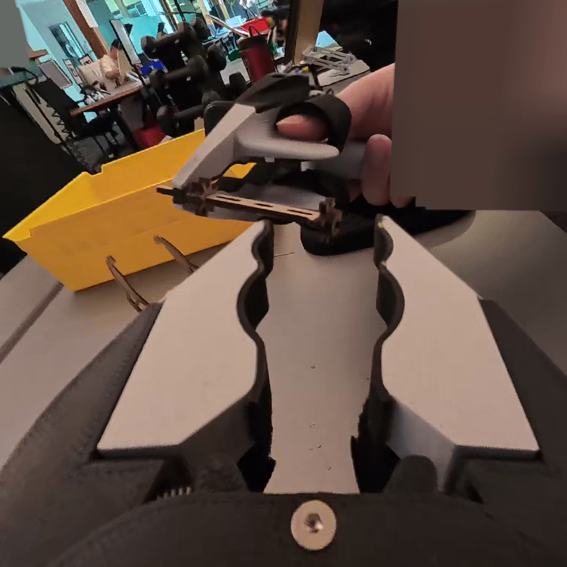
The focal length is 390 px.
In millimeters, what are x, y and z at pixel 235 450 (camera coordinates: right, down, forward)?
(-8, 31, 77)

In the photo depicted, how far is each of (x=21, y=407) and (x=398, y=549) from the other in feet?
1.404

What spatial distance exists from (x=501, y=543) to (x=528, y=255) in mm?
298

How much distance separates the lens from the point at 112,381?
0.080 m

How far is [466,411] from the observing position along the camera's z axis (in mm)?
67

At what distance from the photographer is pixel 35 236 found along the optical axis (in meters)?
0.488

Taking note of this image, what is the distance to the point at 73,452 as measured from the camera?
69 millimetres

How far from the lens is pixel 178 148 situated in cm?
61.3

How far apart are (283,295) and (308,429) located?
0.480ft

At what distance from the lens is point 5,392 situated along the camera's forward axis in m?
0.421

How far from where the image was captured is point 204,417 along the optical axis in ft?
0.234

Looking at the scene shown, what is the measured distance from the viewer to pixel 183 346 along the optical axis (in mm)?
86

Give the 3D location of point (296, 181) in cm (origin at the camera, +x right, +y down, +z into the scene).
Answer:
(0.9, -6.0, 22.2)

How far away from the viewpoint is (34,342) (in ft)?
1.584

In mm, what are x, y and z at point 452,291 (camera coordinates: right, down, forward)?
(43, 2, 92)
